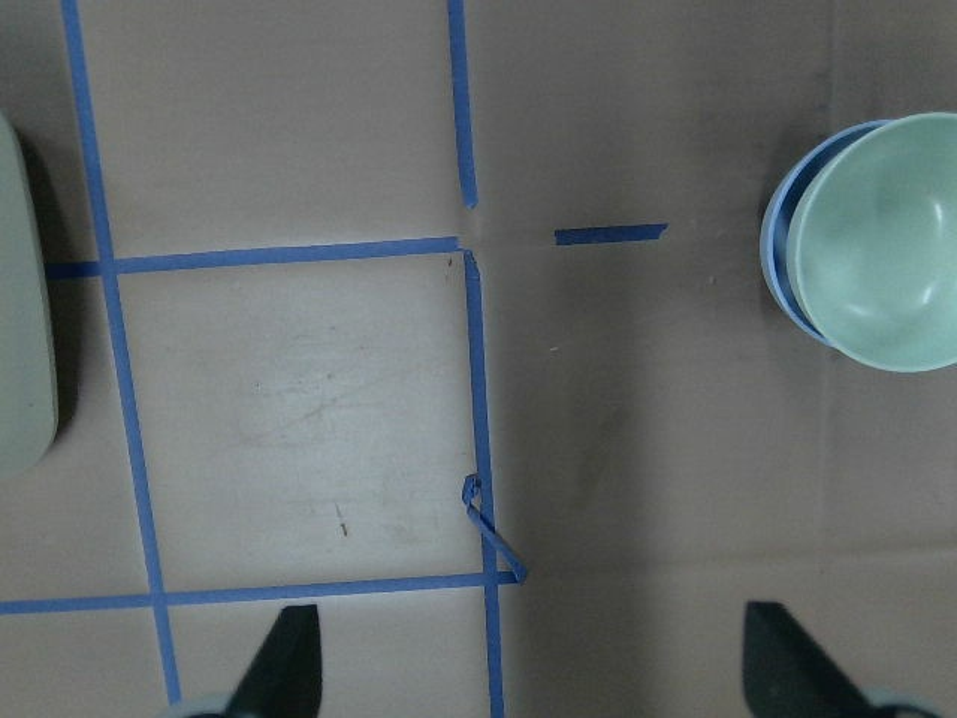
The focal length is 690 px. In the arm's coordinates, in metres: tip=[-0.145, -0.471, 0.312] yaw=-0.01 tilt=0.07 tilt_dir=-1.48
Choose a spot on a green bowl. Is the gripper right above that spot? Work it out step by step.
Green bowl: at (872, 240)
Where the gripper would land: (497, 364)
Gap right in the image ~ 0.240 m
Gap up in the image ~ 0.082 m
Image right, in the arm's axes = (cos(yaw), sin(yaw)) = (cos(-0.01), sin(-0.01)) = (1.000, -0.010)
Image up, in the arm's axes = (-sin(yaw), cos(yaw)) = (0.010, 1.000)
Move = gap right * image right + gap up * image up = 0.240 * (1.000, -0.010) + 0.082 * (0.010, 1.000) = (0.241, 0.080) m
Goal = tip + move = (-0.145, -0.471) + (0.241, 0.080) = (0.096, -0.391) m
Length of the move = sqrt(0.241**2 + 0.080**2) = 0.254 m
Lined up (within 0.02 m)? 0.254 >= 0.02, so no
